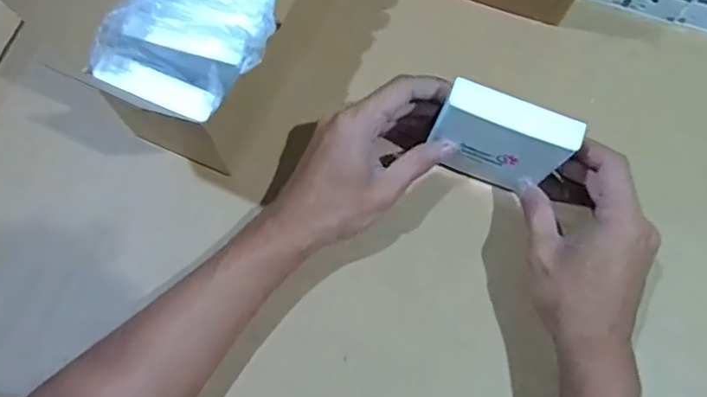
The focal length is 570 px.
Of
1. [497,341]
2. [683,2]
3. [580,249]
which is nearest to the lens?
[580,249]

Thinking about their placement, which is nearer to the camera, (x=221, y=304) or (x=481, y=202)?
(x=221, y=304)

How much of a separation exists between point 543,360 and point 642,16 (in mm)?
310

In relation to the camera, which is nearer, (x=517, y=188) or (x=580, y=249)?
(x=580, y=249)

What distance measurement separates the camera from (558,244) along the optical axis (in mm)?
373

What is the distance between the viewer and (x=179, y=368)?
13.80 inches

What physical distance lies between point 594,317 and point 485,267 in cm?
9.0

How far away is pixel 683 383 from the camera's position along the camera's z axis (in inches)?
15.97

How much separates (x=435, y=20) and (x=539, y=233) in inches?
8.53

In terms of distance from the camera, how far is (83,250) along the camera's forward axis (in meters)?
0.447

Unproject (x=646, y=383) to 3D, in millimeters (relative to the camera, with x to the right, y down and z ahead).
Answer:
(204, 129, 410)

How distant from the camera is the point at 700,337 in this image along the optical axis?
0.414 meters

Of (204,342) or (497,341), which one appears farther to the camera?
(497,341)

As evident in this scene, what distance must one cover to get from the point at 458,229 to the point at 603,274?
11.1cm

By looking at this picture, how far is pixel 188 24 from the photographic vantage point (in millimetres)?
369

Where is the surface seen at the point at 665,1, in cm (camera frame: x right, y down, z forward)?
(25.4, -16.1, 47.5)

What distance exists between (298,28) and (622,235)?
293 mm

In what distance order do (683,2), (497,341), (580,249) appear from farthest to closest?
1. (683,2)
2. (497,341)
3. (580,249)

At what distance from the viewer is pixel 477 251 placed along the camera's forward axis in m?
0.429

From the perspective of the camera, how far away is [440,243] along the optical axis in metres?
0.432

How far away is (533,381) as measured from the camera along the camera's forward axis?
15.54 inches

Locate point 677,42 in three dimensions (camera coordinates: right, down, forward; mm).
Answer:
(273, -132, 493)

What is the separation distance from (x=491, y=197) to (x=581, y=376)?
0.464 feet
